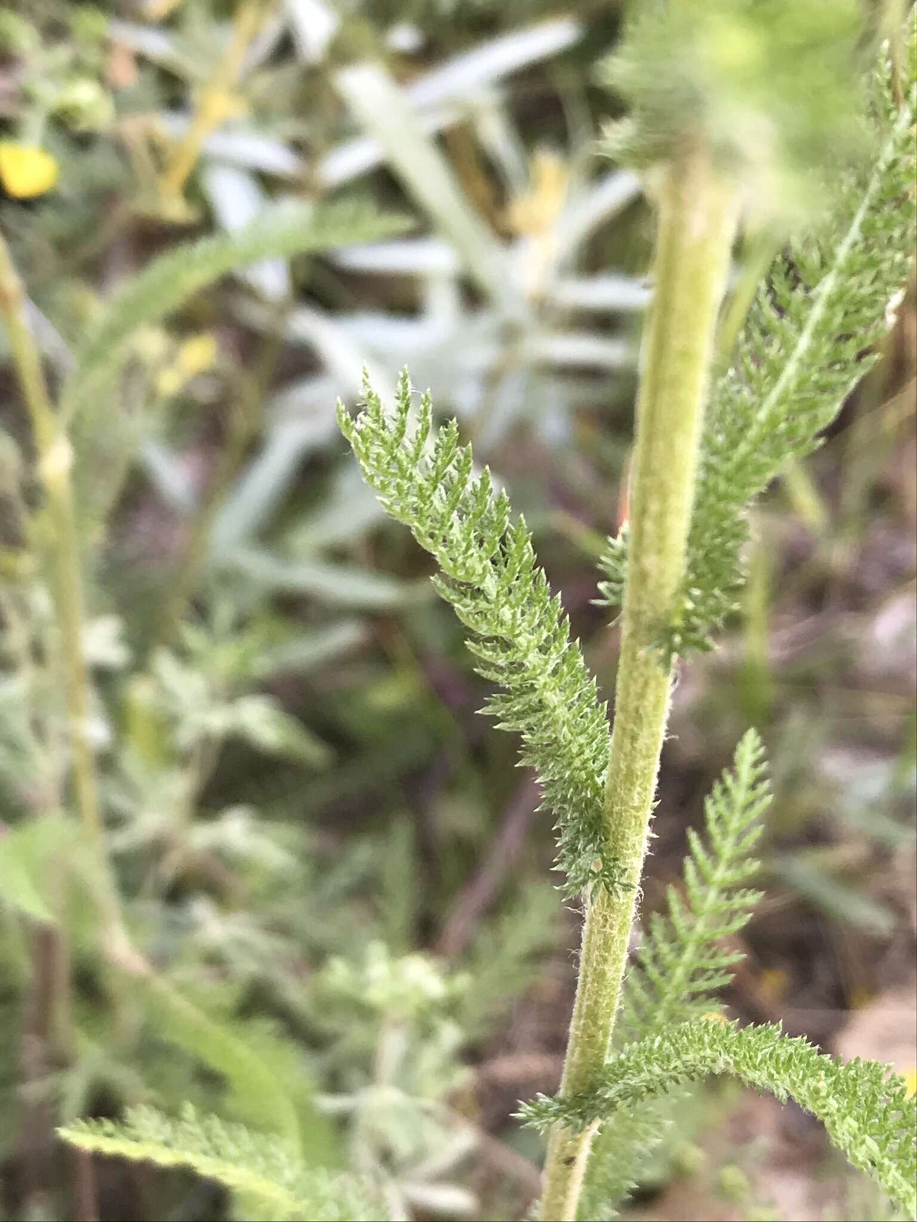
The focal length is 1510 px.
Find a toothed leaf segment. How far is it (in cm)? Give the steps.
Pixel: (499, 616)
Edges: (367, 385), (620, 883)
Size in pixels = √((620 − 367)² + (883 − 385)²) = 559 px
Actual size ≈ 3.8 cm
Depth = focal length × actual size ÷ size in pixels = 1510 × 3.8 ÷ 559 = 10.3 cm
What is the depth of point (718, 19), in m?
0.090
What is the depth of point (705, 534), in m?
0.100
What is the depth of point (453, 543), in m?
0.101
